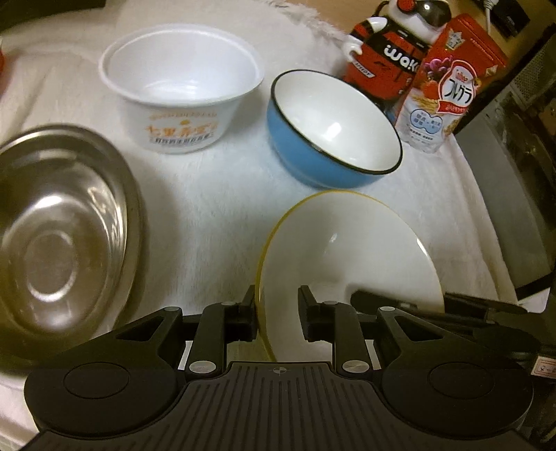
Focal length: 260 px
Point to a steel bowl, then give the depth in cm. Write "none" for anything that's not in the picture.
(62, 243), 15 cm
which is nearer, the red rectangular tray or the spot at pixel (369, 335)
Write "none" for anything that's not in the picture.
none
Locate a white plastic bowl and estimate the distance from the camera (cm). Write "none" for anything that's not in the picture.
(181, 86), 26 cm
